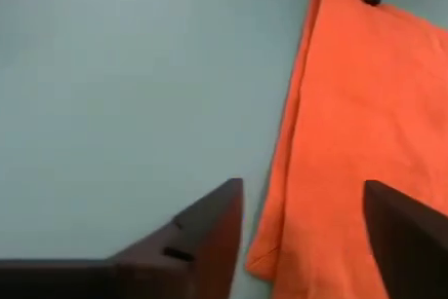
Is the towel at 444,145 less than 20 cm from where the fingers end?
(A) Yes
(B) No
(A)
